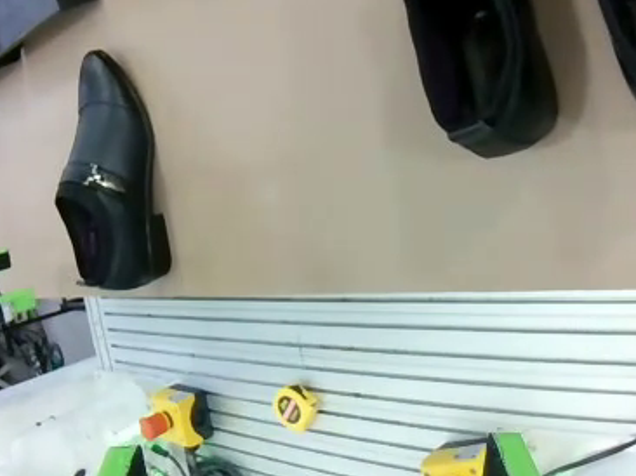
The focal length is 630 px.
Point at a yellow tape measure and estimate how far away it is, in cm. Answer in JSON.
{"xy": [296, 407], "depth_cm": 80.9}
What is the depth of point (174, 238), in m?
0.691
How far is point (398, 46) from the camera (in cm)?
46.2
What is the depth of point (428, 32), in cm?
37.0
